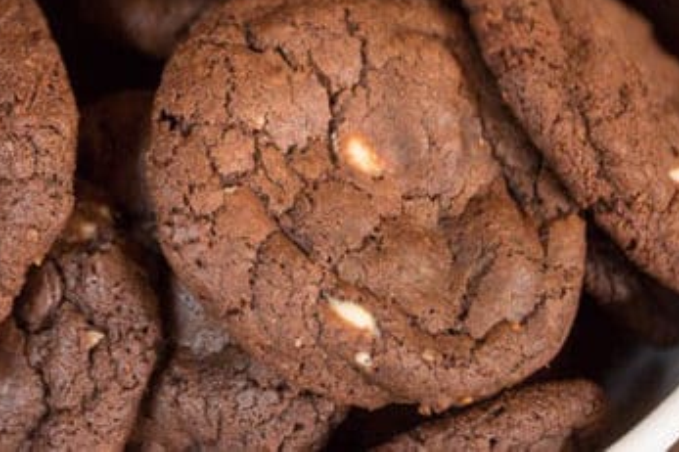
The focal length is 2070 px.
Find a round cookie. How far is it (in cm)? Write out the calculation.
Pixel: (353, 200)
Opposite edges: (196, 28), (513, 380)
Size in pixels = √((513 - 196)² + (380 - 28)²) = 474 px
True size ≈ 7.3 cm
Distance = focal length · true size / size in pixels = 2070 · 7.3 / 474 = 31.9 cm
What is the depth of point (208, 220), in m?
0.311
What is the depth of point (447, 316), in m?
0.317
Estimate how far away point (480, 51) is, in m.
0.333
